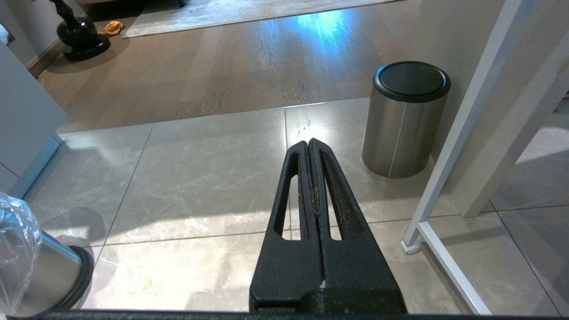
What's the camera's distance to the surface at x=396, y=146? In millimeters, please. 851 millimeters
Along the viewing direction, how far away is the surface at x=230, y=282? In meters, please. 0.769 meters
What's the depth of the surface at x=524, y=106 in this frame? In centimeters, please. 56.9 centimeters
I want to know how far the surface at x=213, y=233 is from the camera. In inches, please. 34.4 inches
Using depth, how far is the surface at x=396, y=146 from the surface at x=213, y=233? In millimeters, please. 616 millimeters
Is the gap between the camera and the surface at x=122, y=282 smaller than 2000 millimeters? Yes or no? yes
